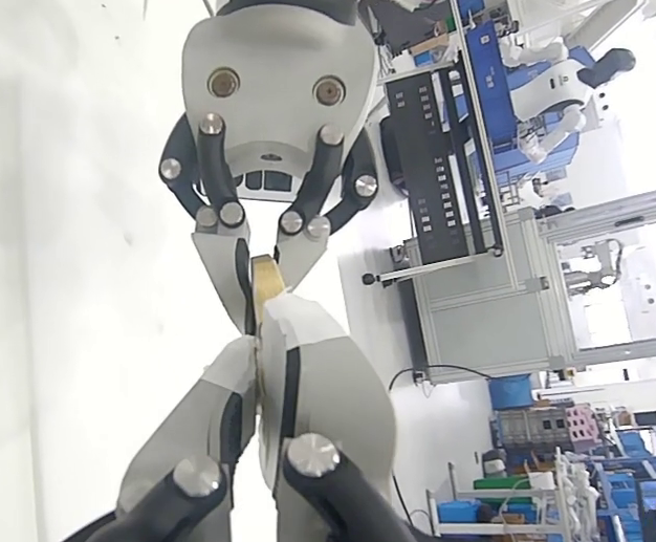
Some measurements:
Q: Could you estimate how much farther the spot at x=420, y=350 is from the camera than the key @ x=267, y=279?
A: 343 centimetres
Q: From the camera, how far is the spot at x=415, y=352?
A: 347 centimetres
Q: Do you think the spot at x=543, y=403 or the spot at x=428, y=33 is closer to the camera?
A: the spot at x=428, y=33
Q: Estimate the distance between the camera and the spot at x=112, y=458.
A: 26 centimetres
